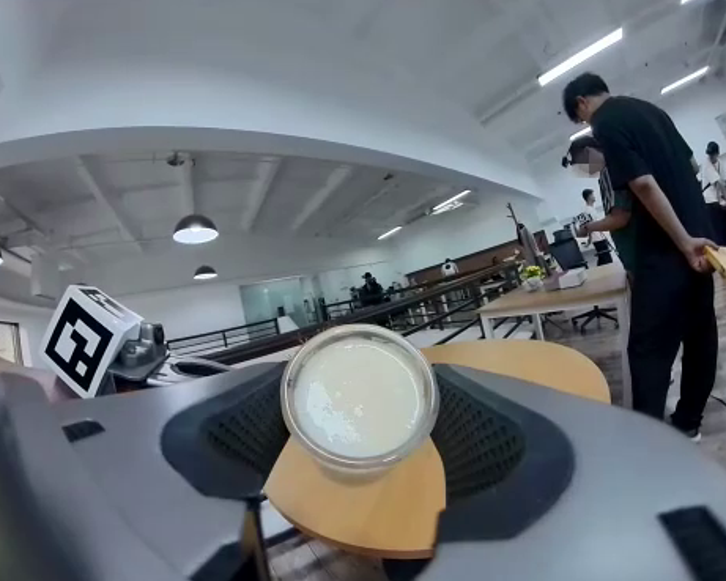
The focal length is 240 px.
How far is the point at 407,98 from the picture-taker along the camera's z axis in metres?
2.11

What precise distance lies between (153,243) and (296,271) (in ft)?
13.04

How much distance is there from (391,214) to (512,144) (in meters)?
3.66

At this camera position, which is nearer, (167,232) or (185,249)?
(167,232)

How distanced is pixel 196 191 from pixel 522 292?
524.6 cm

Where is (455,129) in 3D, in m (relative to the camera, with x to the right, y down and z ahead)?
(1.263, -2.131, 2.621)

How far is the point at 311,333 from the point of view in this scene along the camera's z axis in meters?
1.21

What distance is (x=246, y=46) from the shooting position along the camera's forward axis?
44.31 inches

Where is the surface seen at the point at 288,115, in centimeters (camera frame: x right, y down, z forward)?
(-49.4, -112.1, 125.9)

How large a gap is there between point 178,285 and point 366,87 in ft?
20.41

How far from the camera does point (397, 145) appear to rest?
180.7 cm

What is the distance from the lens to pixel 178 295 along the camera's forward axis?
540.5 cm

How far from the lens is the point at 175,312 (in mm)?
5337

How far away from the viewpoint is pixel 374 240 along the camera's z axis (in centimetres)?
692.6

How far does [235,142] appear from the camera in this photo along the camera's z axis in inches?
45.37

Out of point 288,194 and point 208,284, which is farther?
point 208,284
